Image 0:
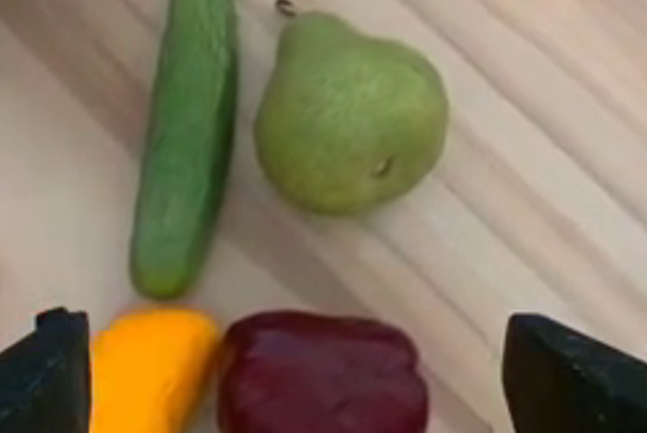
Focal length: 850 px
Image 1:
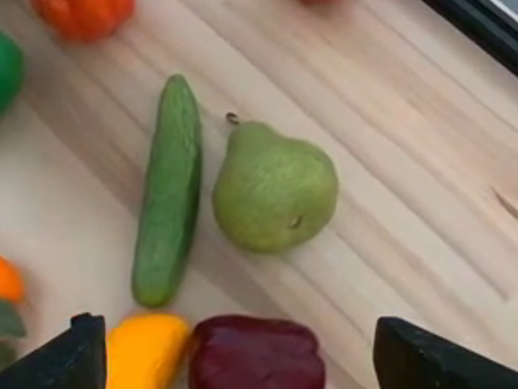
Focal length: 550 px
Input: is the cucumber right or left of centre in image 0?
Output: Left
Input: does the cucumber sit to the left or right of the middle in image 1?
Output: Left
